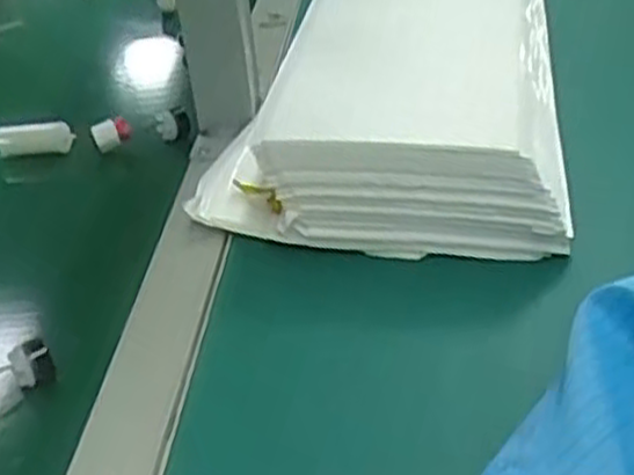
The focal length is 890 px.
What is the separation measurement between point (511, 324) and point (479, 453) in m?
0.07

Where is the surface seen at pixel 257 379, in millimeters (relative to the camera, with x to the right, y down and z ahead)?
(-30, 71, 445)

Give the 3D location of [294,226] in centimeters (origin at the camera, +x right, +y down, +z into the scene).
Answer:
(-1.2, -0.6, 48.8)

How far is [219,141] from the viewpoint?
60.1 cm

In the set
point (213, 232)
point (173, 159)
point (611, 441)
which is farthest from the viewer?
point (173, 159)

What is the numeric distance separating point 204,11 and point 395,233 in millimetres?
191

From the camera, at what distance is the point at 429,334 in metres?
0.46

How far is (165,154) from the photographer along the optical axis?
62.7 cm

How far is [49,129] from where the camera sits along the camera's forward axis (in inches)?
24.07

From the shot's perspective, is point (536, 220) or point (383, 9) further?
point (383, 9)

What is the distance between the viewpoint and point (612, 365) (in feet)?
0.95

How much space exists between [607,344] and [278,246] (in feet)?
0.78

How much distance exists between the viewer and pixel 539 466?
0.884 feet

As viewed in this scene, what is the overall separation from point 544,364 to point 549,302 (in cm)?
3.4

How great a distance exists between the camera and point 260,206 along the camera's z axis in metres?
0.52

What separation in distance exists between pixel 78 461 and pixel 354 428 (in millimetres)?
136

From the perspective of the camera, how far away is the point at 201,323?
1.511ft

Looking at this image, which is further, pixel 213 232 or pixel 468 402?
pixel 213 232

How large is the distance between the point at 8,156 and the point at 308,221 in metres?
0.26

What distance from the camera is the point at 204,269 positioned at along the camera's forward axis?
0.49 meters

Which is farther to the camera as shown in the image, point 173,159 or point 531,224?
point 173,159

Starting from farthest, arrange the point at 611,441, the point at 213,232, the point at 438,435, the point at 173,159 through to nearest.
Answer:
the point at 173,159, the point at 213,232, the point at 438,435, the point at 611,441

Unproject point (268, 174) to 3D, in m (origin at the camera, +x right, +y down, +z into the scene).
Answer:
(-0.027, -0.034, 0.483)
